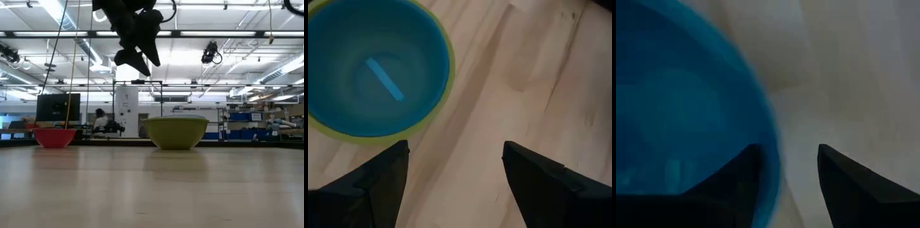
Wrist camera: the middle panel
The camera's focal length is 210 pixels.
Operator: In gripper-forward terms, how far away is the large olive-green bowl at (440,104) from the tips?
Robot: Around 13.2 cm forward.
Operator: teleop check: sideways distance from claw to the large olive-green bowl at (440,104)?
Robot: 1.2 cm left, more or less.
